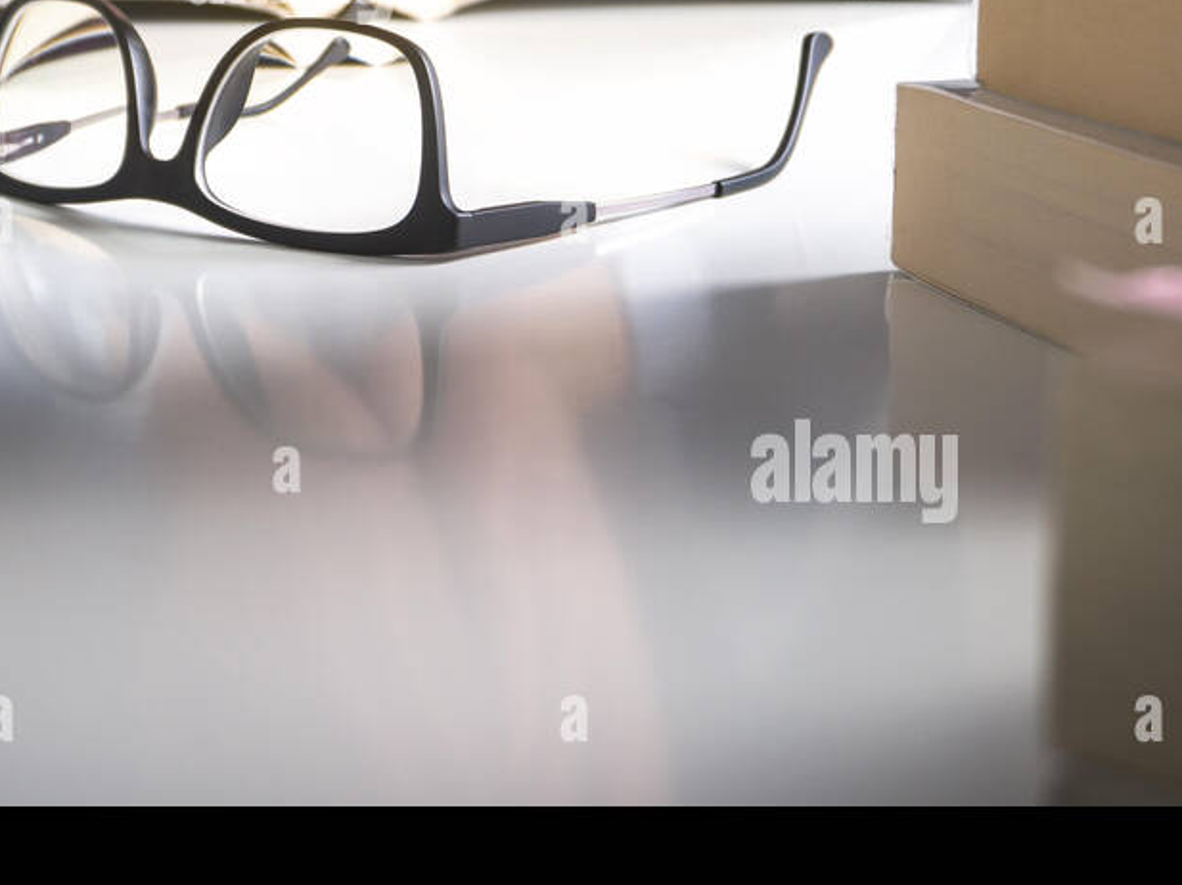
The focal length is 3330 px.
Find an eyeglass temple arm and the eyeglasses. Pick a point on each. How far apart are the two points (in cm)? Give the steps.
Eyeglass temple arm: at (659, 200), depth ≈ 65.5 cm
Eyeglasses: at (267, 131), depth ≈ 74.1 cm
Offset across the image ≈ 7.8 cm
Depth offset = 74.1 - 65.5 = 8.6 cm
Total distance = √(offset across the image² + depth offset²) = √(7.8² + 8.6²) = 11.6 cm
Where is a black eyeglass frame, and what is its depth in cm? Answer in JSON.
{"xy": [372, 244], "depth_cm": 63.3}
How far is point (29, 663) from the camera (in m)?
0.482
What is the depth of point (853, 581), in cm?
49.8
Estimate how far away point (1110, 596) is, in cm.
46.0
